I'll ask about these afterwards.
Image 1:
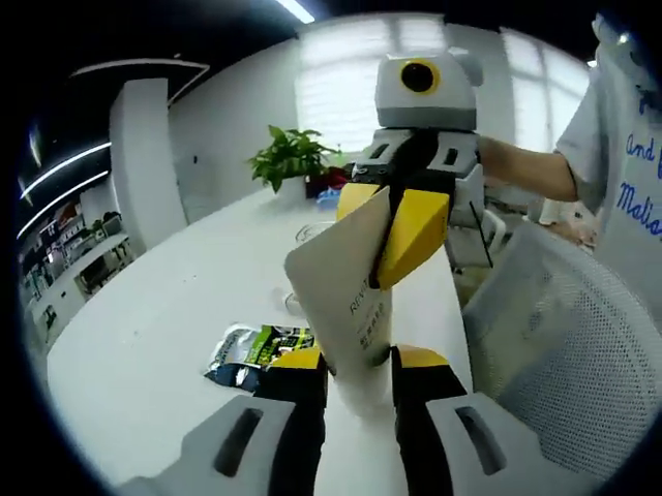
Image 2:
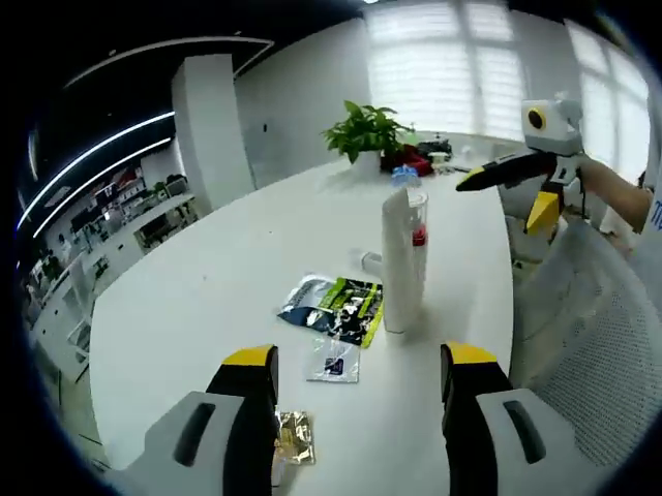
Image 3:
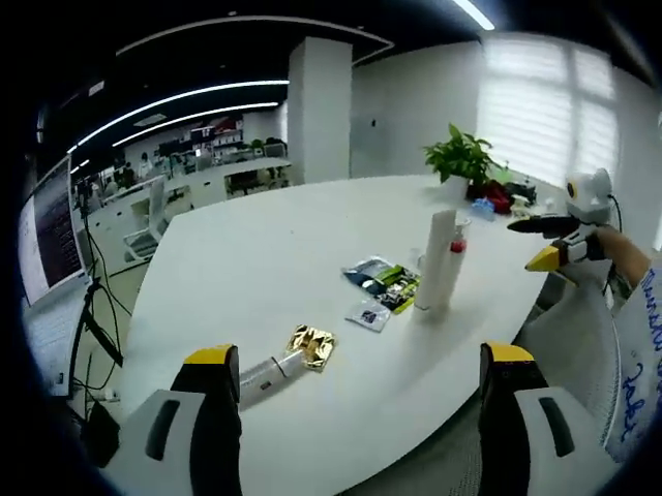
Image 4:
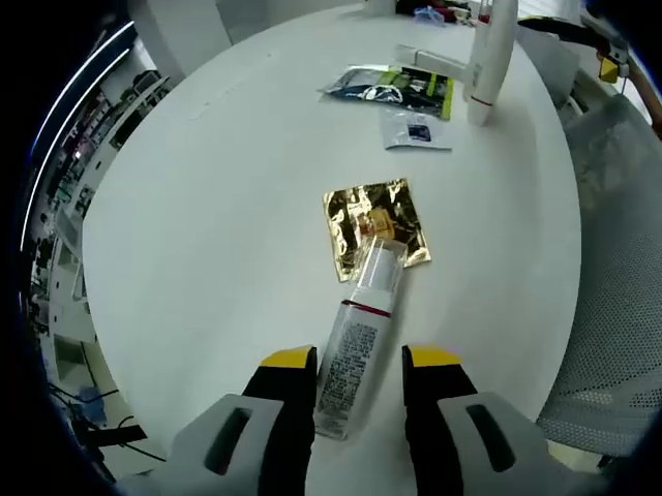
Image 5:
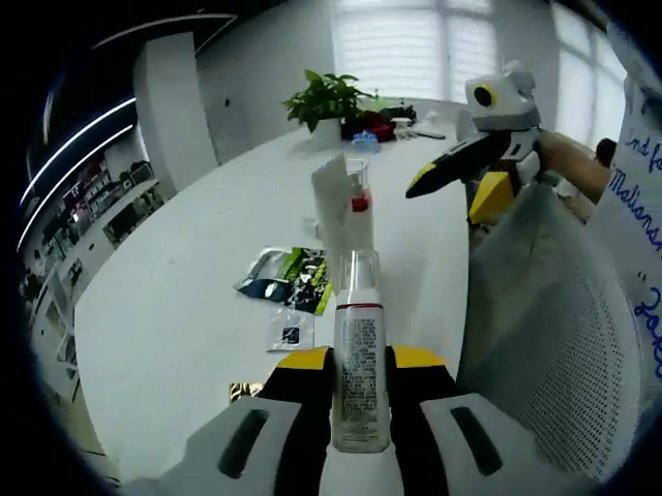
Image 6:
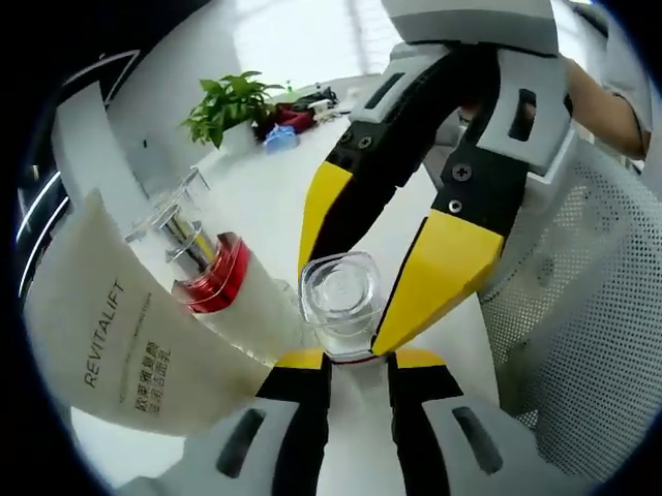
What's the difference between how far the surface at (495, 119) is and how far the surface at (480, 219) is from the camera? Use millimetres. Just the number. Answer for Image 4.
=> 38
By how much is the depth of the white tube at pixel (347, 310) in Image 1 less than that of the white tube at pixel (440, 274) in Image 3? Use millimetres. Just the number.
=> 218
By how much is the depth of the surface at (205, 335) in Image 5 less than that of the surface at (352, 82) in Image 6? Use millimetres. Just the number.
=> 1219
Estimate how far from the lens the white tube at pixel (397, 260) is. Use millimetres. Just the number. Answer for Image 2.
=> 178
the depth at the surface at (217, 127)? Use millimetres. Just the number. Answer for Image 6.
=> 549
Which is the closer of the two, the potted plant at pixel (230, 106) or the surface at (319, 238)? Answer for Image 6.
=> surface at (319, 238)
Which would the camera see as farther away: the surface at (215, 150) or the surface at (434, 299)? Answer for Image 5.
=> surface at (215, 150)
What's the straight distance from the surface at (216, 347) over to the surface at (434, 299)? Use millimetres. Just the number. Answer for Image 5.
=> 312
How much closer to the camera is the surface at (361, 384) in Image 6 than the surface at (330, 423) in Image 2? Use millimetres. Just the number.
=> 27
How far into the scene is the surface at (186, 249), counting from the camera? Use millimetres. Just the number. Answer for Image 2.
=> 588
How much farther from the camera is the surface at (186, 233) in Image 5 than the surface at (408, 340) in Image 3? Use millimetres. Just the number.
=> 170
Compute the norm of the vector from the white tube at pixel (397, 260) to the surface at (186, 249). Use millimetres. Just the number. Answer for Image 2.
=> 728
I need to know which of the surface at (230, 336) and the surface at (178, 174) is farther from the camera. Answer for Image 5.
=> surface at (178, 174)
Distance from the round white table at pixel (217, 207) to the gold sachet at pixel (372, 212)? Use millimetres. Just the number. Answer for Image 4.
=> 148
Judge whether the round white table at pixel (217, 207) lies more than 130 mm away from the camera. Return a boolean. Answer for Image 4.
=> True
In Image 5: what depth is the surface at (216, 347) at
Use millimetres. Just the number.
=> 242
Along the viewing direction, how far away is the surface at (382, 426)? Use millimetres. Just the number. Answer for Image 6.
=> 125
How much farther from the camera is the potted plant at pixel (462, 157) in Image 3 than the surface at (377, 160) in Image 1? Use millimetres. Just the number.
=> 768
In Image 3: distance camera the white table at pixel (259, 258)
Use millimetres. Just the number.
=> 498
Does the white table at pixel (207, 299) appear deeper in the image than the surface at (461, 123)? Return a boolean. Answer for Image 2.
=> False
